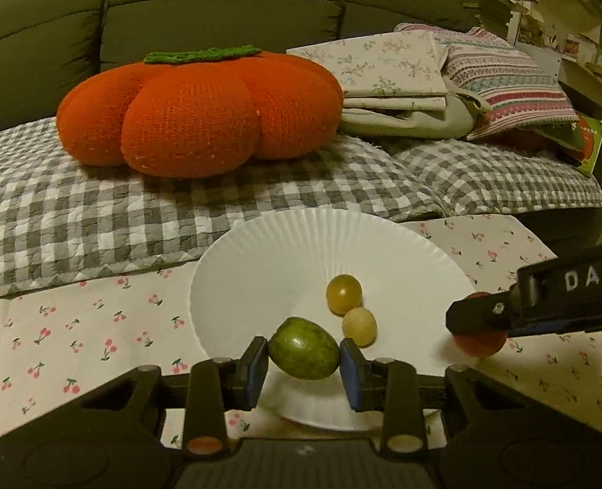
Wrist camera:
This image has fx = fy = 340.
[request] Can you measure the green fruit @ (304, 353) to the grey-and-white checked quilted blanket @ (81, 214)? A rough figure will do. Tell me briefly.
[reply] Around 26 cm.
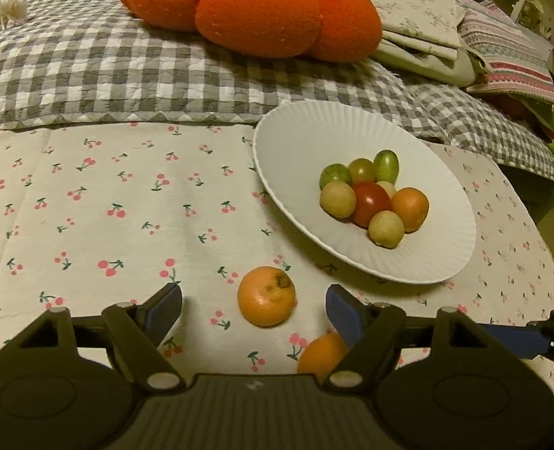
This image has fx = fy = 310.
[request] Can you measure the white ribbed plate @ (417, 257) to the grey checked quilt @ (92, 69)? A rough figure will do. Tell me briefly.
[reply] Around 34 cm.
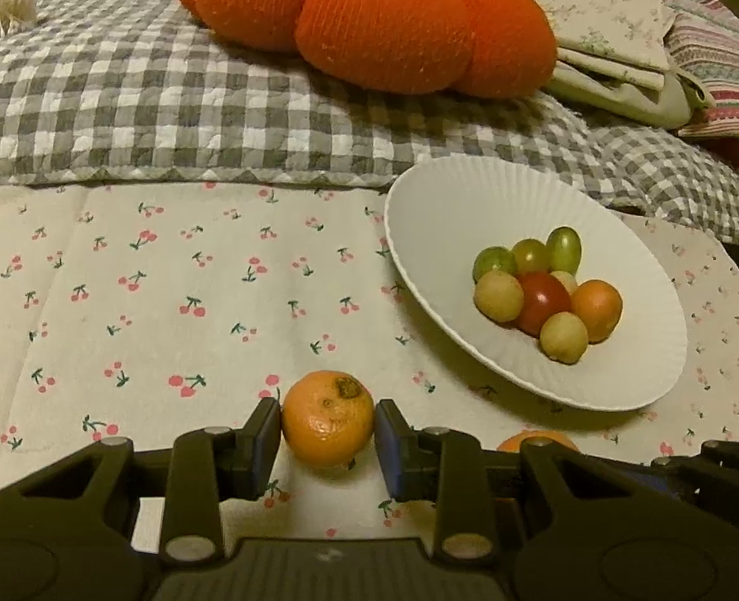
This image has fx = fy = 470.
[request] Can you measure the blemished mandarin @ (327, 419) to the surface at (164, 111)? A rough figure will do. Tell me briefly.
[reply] Around 25 cm.
